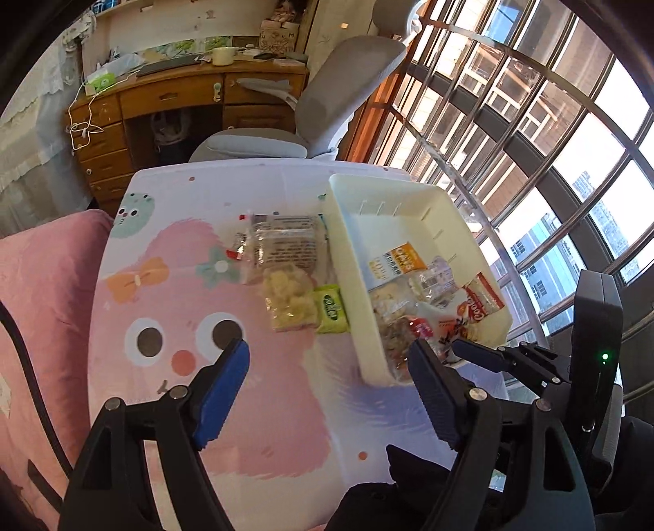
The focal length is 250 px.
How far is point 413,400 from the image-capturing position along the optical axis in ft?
1.013

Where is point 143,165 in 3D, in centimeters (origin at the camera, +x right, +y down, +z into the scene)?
(-100.1, -61.4, 101.3)

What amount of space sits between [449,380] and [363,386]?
249 mm

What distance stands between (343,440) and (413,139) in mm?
804

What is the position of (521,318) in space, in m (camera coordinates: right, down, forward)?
(0.424, 0.089, 0.419)

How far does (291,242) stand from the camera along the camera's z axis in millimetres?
336

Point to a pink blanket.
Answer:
(45, 286)

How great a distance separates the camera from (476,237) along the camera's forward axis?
1.726 ft

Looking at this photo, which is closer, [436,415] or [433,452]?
[436,415]

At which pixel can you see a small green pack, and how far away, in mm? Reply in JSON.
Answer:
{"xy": [330, 309], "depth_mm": 336}

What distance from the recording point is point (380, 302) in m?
0.338

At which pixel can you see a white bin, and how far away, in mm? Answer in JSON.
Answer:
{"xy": [393, 192], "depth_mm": 431}

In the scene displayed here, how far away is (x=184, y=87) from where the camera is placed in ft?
2.251

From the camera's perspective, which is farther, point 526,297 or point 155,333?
point 526,297

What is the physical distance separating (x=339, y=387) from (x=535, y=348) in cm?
23.3

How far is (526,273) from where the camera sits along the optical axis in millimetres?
405

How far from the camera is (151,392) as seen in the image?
0.237 meters

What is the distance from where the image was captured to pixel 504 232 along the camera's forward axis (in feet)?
1.493

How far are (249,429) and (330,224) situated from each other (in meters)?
0.304

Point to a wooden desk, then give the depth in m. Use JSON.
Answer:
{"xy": [164, 102], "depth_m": 0.708}

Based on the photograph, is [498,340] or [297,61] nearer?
[498,340]

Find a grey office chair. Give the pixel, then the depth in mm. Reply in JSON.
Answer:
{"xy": [327, 102], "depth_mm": 612}
